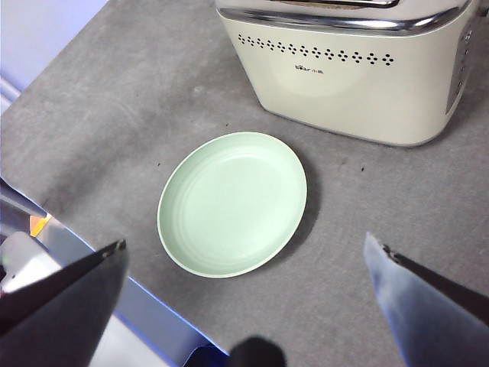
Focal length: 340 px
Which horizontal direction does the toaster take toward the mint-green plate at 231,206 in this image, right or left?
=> left
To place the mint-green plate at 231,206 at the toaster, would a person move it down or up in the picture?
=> up
